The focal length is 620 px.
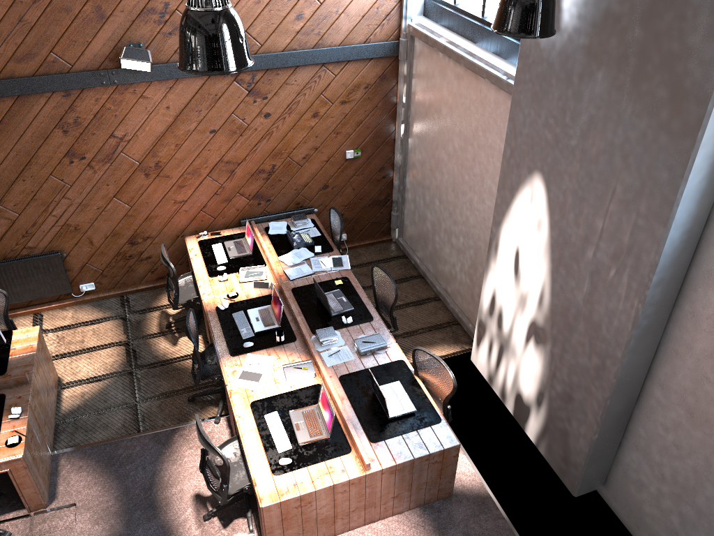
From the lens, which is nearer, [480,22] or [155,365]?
[480,22]

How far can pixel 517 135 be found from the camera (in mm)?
5266

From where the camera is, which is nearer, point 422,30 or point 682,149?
point 682,149

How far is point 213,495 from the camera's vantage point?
5663mm

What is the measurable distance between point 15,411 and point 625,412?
5.22 metres

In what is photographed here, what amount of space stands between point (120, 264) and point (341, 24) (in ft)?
13.2

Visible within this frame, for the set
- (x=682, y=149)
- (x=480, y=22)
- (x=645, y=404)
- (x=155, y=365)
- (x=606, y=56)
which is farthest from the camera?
(x=155, y=365)

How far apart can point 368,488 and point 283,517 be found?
729 millimetres

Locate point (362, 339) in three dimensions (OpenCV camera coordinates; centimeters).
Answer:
(5, 72, 624)

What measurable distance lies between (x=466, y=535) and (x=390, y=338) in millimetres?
1976

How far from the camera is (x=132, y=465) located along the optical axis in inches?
233

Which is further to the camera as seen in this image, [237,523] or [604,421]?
[237,523]

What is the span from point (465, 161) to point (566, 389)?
9.08 ft

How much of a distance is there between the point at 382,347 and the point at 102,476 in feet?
9.55

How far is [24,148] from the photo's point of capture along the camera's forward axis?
22.0ft

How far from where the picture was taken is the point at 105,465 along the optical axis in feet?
19.4

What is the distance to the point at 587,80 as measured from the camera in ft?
14.2

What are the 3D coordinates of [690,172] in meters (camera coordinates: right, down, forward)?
(1.99, -0.57, 3.69)

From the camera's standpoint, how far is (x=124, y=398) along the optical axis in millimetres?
6617

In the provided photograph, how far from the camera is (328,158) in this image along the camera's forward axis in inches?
320

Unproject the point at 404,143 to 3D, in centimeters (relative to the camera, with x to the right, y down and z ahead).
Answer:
(62, -165, 820)

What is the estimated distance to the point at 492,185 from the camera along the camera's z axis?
6421 mm

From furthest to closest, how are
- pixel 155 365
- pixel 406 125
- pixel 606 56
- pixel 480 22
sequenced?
pixel 406 125 > pixel 155 365 > pixel 480 22 > pixel 606 56
